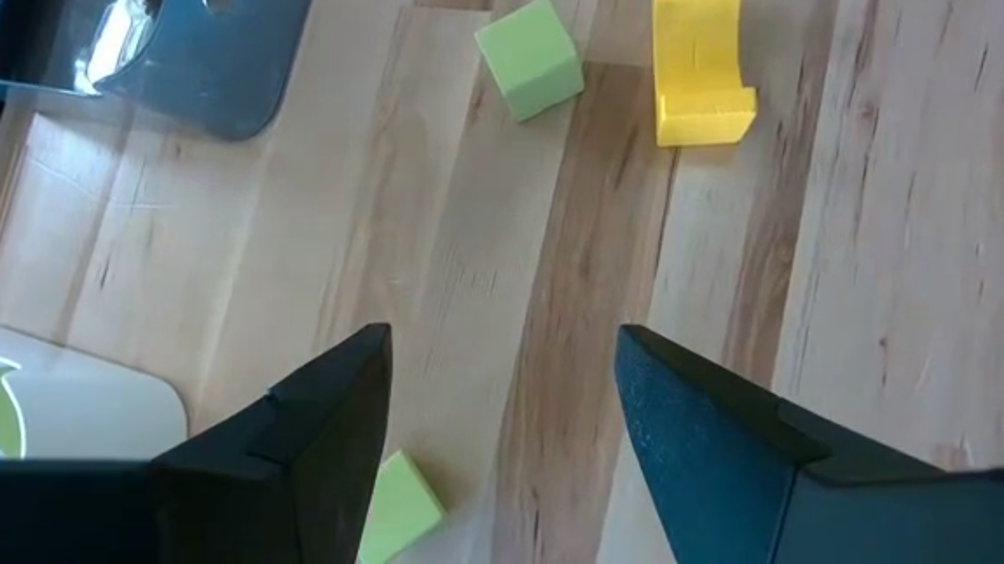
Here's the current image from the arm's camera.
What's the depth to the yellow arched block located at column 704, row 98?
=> About 188 mm
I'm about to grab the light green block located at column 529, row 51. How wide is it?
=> About 30 mm
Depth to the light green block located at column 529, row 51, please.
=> About 208 mm
